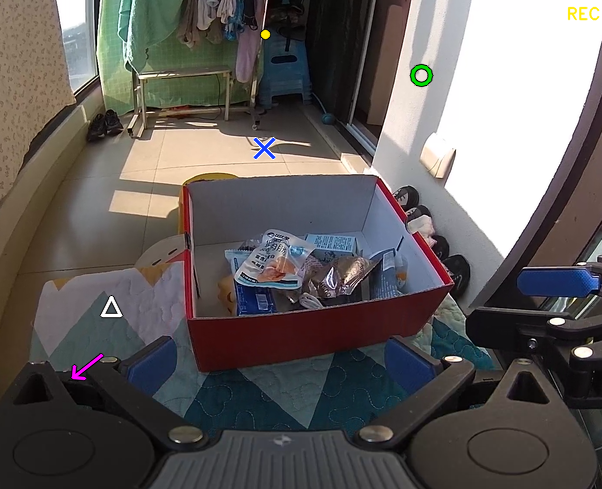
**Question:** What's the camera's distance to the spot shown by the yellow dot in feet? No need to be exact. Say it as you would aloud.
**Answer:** five feet

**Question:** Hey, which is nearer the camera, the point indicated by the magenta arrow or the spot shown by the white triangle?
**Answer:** the point indicated by the magenta arrow

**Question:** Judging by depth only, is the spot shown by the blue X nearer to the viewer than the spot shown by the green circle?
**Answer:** nope

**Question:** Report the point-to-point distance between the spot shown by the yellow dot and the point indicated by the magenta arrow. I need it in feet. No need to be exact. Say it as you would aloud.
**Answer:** seven feet

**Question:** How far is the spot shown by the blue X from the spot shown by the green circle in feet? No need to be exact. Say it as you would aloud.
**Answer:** three feet

